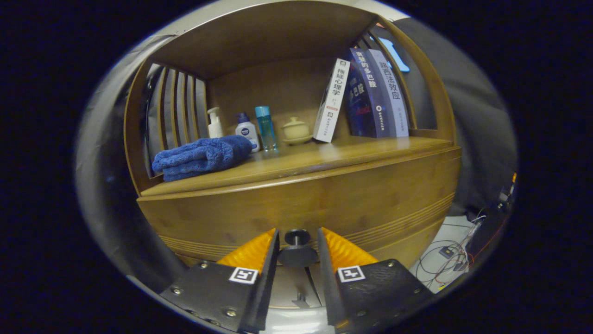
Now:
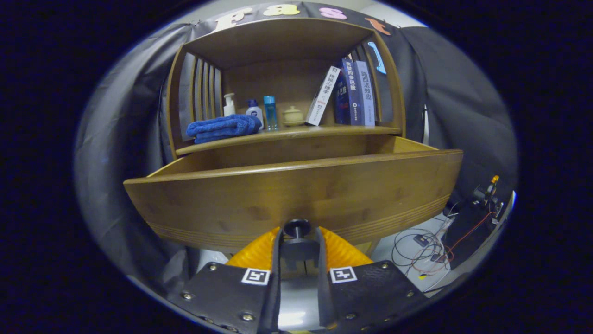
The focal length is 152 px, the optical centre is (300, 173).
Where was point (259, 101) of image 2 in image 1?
[250, 114]
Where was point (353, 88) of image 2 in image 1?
[372, 85]
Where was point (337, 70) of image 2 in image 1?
[346, 63]
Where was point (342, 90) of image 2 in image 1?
[357, 89]
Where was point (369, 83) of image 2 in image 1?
[393, 76]
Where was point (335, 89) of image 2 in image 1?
[348, 89]
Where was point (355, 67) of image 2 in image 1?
[369, 56]
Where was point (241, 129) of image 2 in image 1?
[212, 162]
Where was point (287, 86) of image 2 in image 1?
[284, 92]
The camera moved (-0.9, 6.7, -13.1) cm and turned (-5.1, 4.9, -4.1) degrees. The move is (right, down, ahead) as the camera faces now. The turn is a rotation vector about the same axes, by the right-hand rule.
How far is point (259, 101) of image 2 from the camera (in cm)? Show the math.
Match in image 1: (250, 114)
Lens distortion: too large to triangulate
Depth by eye ≈ 54.4 cm
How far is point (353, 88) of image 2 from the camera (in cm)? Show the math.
Match in image 1: (372, 85)
Lens distortion: too large to triangulate
Depth by eye ≈ 36.5 cm
